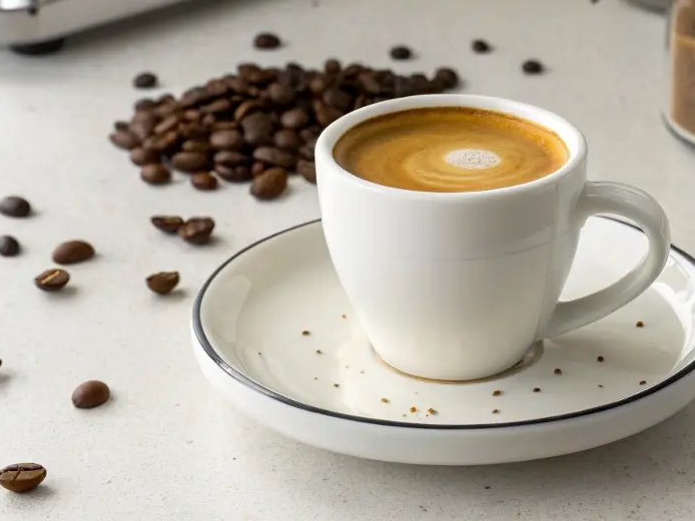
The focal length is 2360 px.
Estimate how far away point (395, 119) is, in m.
0.640
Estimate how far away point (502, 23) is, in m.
0.889
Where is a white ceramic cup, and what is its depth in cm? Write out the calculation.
Position in the image: (474, 252)
Edge pixels: (331, 255), (668, 247)
Size in the image = sqrt((668 - 331)**2 + (255 - 247)**2) = 337 px
True size ~ 8.7 cm
Depth = focal length * true size / size in the image = 2360 * 8.7 / 337 = 60.9 cm
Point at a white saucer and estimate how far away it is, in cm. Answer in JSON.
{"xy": [422, 422], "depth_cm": 60.1}
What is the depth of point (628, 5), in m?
0.907
